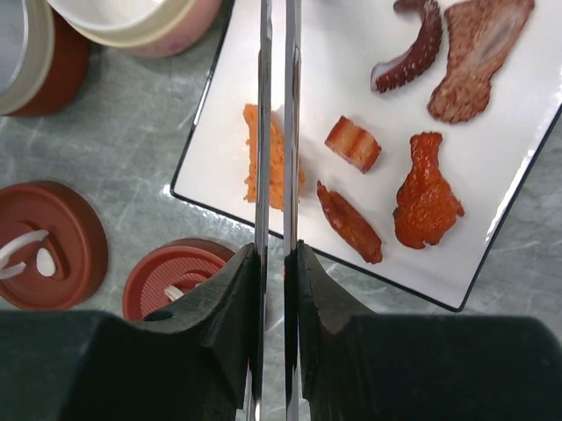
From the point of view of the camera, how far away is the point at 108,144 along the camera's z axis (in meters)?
0.278

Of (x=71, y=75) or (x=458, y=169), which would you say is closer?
(x=458, y=169)

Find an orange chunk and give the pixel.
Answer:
(252, 158)

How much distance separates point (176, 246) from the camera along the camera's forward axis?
0.260 m

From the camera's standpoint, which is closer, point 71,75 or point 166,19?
point 166,19

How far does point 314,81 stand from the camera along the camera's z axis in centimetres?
23.0

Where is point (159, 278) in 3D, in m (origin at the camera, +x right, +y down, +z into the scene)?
(-0.103, 0.056, 0.276)

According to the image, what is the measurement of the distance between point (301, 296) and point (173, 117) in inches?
8.61

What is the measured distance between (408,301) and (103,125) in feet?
0.902

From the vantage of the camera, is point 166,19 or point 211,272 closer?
point 166,19

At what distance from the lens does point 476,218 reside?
0.220 meters

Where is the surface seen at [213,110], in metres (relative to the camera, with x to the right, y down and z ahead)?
(-0.051, -0.069, 0.240)

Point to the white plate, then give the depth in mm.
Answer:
(492, 131), 215 mm

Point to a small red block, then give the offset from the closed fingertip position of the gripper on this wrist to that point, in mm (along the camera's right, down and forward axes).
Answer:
(353, 145), offset (47, -58, 68)

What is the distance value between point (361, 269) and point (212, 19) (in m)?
0.200

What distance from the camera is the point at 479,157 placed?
0.715ft

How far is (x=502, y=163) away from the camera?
21.5 cm

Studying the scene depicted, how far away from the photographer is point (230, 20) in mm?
229

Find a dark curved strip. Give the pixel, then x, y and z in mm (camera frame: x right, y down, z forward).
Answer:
(413, 53), at (75, -93, 205)

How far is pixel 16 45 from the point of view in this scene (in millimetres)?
269

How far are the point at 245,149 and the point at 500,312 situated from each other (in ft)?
0.702
